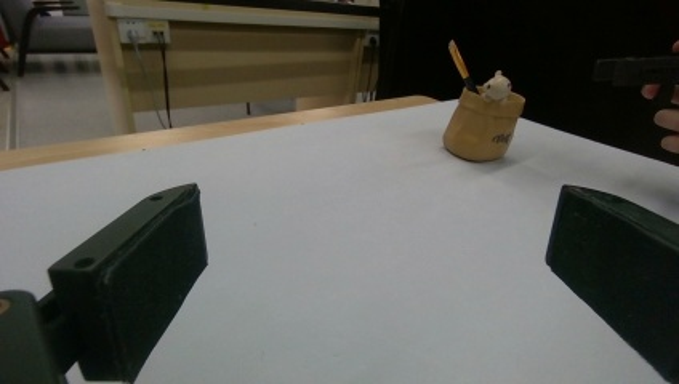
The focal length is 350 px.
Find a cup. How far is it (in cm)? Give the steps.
Location: (479, 132)
Opposite edges: (453, 113), (513, 135)
Apparent span = sqrt((513 - 453)**2 + (135 - 113)**2) = 64 px
Real span ~ 7.7 cm
Distance from the camera = focal length * real span / apparent span = 350 * 7.7 / 64 = 42.1 cm
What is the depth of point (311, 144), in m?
0.42
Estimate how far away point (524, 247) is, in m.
0.28
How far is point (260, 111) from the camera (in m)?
2.57
